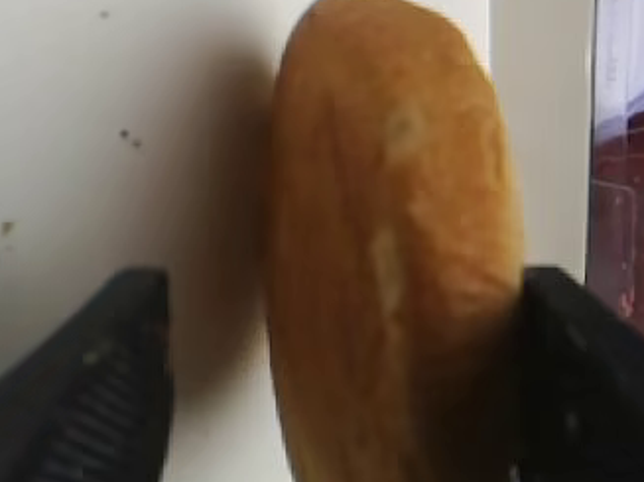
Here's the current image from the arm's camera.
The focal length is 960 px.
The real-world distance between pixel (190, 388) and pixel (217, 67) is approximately 59 millimetres.
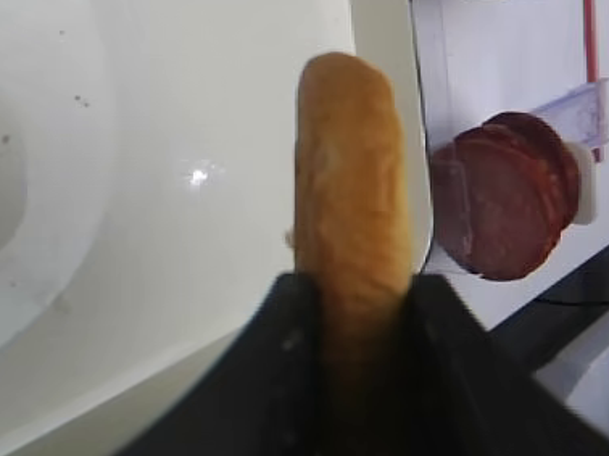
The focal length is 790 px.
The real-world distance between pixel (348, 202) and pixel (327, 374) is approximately 24 millimetres.
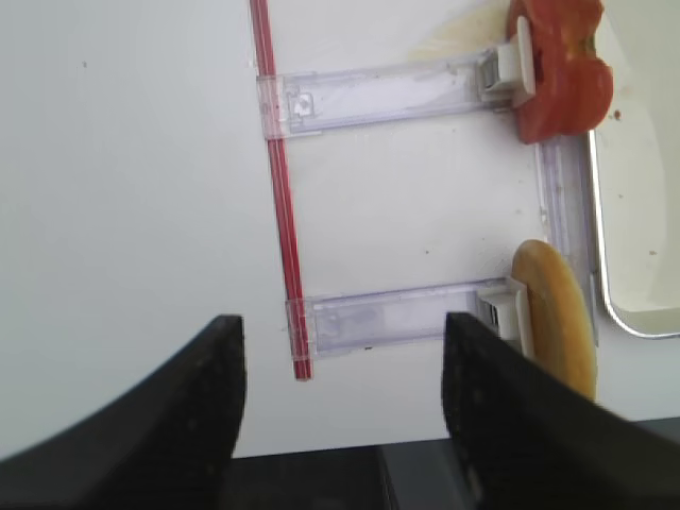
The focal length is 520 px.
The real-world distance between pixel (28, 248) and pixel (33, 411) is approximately 108 millimetres.
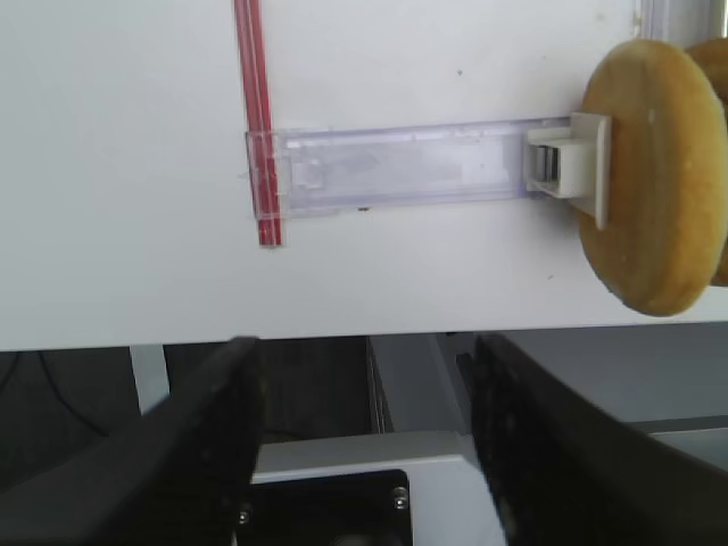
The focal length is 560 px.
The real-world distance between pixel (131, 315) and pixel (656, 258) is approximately 224 millimetres.
